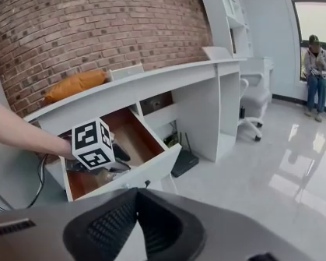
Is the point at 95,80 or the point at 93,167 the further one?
the point at 95,80

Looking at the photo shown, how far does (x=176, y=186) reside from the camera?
821 mm

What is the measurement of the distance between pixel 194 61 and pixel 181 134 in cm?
85.2

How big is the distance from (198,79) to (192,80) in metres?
0.043

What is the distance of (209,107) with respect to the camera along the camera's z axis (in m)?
0.777

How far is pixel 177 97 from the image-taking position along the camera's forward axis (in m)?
0.969

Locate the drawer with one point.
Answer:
(140,134)

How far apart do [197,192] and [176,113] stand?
2.169ft

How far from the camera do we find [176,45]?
105.2 centimetres

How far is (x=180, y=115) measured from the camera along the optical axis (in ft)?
3.411

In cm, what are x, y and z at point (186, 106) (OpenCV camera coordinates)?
(18.8, -19.1, 93.8)

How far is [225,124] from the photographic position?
42.62 inches

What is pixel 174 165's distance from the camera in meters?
0.930

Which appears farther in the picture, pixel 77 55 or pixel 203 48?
pixel 203 48

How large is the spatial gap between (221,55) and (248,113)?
70.2cm

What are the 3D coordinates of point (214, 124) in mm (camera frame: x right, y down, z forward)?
(362, -37, 807)

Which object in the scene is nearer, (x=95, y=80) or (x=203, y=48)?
(x=95, y=80)

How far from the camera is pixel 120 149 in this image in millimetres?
344
